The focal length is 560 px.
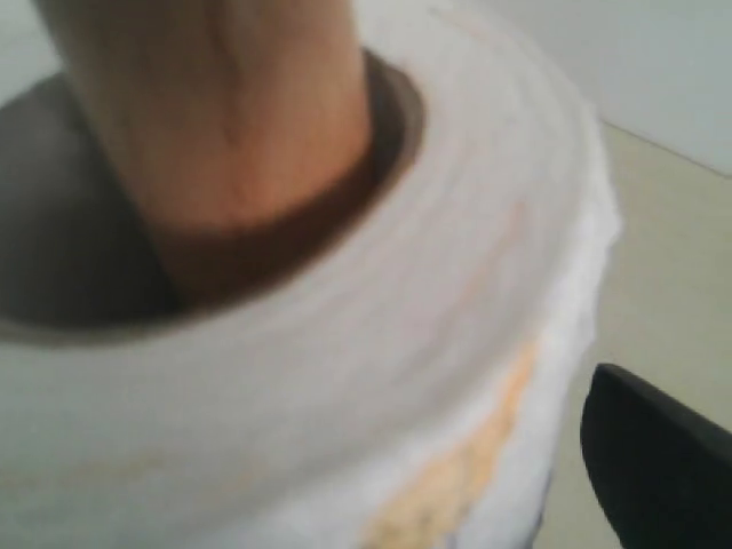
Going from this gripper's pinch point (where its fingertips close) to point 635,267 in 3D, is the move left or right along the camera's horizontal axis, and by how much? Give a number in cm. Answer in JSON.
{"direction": "right", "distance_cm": 18.4}

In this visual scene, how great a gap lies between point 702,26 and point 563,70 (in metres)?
0.131

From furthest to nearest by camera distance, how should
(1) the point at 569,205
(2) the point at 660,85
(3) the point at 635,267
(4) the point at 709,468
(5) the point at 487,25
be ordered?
(5) the point at 487,25
(2) the point at 660,85
(1) the point at 569,205
(3) the point at 635,267
(4) the point at 709,468

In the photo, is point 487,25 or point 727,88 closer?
point 727,88

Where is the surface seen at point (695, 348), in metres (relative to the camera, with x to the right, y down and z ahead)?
(0.196, 0.058, 0.336)

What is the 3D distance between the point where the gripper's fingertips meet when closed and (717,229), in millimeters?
378

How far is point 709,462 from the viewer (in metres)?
0.083

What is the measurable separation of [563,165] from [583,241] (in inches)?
3.16

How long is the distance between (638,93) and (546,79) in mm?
84

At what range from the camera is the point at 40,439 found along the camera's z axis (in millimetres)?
88

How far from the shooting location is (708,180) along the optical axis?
0.437 metres

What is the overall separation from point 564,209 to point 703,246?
0.310 feet

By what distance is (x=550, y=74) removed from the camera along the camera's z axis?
20.66 inches

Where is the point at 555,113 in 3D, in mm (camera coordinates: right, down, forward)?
(167, -120, 496)

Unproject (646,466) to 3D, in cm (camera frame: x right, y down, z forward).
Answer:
(4.9, 3.7, 9.9)

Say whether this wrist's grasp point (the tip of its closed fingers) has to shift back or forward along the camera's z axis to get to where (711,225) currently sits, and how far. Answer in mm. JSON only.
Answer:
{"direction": "forward", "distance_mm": 283}

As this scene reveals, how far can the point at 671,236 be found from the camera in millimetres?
401

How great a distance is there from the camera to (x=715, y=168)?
0.448 m

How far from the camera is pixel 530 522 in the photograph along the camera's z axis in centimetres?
27.5

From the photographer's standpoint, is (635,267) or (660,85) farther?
(660,85)

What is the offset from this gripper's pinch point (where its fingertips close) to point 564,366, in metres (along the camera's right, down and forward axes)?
(0.118, 0.036, 0.211)

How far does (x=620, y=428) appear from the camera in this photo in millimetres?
107

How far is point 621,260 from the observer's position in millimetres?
389

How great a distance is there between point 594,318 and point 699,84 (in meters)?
0.211

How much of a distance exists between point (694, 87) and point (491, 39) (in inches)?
7.17

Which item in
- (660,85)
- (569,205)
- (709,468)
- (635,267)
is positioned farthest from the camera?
(660,85)

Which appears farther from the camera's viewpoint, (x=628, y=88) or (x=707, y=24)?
(x=628, y=88)
